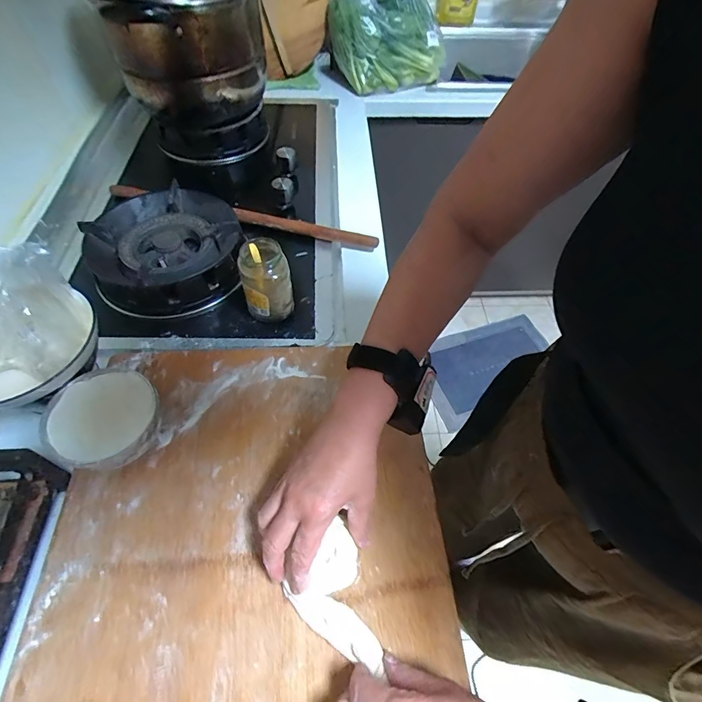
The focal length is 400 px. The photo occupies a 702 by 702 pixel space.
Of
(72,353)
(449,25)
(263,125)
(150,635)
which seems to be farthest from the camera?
(449,25)

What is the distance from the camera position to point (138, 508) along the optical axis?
0.403m

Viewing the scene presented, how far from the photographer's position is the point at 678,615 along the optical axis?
0.278 meters

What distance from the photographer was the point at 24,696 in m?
0.312

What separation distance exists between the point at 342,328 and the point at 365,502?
0.943ft

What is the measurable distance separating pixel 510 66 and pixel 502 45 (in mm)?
69

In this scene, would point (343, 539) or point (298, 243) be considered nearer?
point (343, 539)

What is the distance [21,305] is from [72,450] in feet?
0.494

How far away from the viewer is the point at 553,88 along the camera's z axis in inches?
10.18

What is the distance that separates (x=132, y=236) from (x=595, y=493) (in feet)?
2.224

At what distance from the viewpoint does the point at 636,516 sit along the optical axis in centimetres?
26.8

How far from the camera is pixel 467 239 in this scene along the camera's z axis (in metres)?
0.347

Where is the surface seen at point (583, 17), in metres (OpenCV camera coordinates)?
(0.131, -0.188, 0.235)

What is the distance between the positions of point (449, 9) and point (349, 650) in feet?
5.752

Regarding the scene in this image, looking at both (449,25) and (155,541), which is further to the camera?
(449,25)

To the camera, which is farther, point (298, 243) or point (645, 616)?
point (298, 243)

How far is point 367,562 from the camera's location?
387 mm

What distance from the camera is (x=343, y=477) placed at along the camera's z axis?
0.339 meters

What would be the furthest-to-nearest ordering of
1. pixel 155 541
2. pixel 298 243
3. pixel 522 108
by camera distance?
pixel 298 243, pixel 155 541, pixel 522 108

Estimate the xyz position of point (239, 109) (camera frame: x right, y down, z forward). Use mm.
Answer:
(-221, -477, 800)

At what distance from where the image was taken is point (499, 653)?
61.2cm

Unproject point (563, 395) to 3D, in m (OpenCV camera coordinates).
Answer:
(0.170, 0.037, 0.319)

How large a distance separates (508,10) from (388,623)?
1.736 meters
